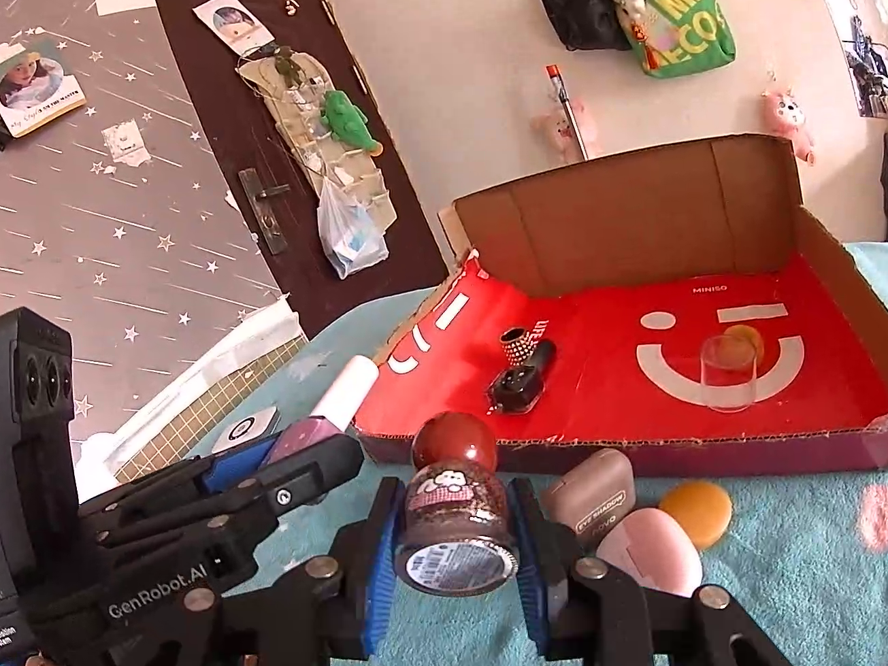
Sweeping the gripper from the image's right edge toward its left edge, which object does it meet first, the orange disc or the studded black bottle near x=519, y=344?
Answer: the orange disc
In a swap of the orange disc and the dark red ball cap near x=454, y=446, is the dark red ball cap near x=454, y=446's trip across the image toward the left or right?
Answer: right
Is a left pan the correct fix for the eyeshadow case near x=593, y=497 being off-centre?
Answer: no
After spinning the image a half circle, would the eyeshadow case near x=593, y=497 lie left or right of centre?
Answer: left
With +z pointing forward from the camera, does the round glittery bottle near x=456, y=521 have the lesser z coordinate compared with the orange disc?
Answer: yes
